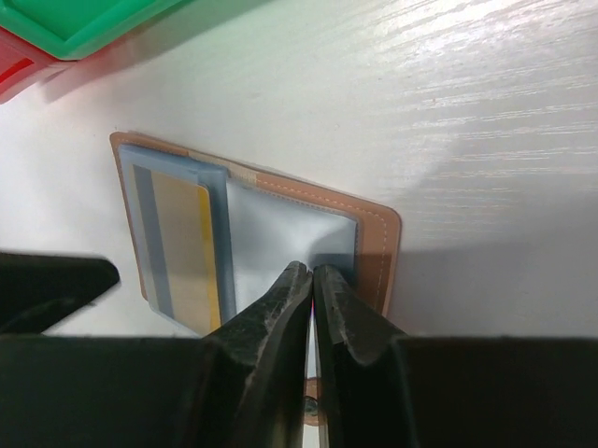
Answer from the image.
1. Which is more close to camera, pixel (578, 328) or pixel (157, 231)?
A. pixel (578, 328) B. pixel (157, 231)
A
2. Give the depth of pixel (434, 244) relative to the camera.
A. 12 centimetres B. 23 centimetres
A
3. Is pixel (523, 141) farther from the camera than pixel (175, 292)?
A. No B. Yes
A
4. What's the camera depth reading for pixel (499, 307)?
A. 11 centimetres B. 5 centimetres
A
